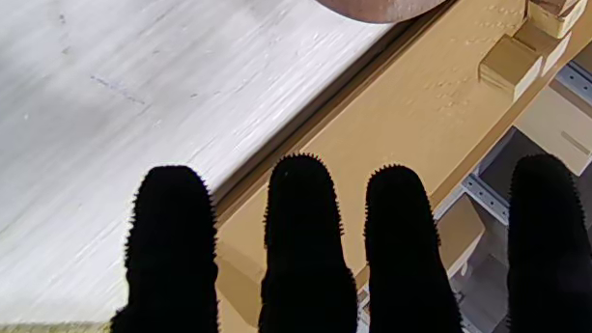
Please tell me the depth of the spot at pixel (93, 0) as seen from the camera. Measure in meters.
0.121
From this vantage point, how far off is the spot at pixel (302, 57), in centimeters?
19.1
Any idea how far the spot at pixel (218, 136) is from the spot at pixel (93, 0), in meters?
0.073
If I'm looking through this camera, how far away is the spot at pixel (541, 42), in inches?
13.3
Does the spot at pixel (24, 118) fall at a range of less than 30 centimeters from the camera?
Yes
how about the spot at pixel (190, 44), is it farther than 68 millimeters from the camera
Yes
